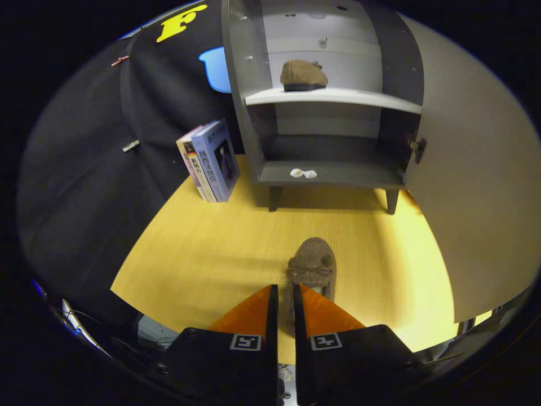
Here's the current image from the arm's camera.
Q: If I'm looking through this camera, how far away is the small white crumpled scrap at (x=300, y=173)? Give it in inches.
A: 15.9 in
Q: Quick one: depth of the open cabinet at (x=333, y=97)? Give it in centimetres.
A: 23.2 cm
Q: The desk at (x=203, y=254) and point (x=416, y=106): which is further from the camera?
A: the desk at (x=203, y=254)
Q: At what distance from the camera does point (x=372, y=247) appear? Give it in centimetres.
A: 35.9 cm
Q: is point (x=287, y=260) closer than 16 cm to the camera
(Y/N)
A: N
